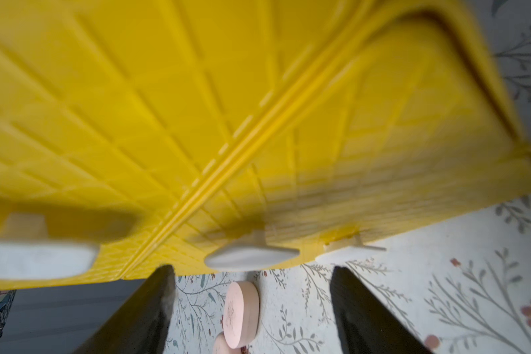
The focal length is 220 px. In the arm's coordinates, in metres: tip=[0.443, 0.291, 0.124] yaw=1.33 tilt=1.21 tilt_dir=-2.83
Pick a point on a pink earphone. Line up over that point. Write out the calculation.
Pink earphone: at (242, 311)
Going straight down, the gripper lands at: (255, 278)
Gap right in the picture ≈ -0.149 m
Gap up in the picture ≈ -0.034 m
Picture right, in the arm's axes = (cos(yaw), sin(yaw)) = (cos(1.33), sin(1.33)) = (0.238, 0.971)
Picture up, in the arm's axes = (-sin(yaw), cos(yaw)) = (-0.971, 0.238)
Move = gap right × picture right + gap up × picture up = -0.149 × (0.238, 0.971) + (-0.034) × (-0.971, 0.238) = (-0.002, -0.153) m
New position = tip + move = (0.443, 0.291) + (-0.002, -0.153) = (0.441, 0.138) m
Distance to move = √((-0.002)² + (-0.153)²) = 0.153 m
Already lined up (within 0.02 m)? 0.153 ≥ 0.02, so no
